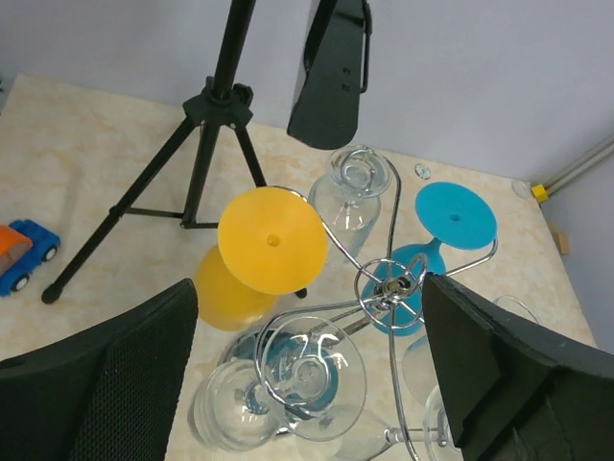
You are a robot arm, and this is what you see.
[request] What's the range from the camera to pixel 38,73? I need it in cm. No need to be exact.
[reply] 67
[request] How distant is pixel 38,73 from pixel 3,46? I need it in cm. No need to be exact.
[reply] 6
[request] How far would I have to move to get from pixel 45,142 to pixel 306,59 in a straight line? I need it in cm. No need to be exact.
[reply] 58
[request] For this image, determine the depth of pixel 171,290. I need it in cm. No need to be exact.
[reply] 13
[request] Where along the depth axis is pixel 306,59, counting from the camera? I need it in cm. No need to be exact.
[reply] 20
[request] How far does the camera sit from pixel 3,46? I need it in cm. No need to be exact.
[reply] 63
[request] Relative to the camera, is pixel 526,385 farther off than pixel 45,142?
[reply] no
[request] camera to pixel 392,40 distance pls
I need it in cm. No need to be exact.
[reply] 67
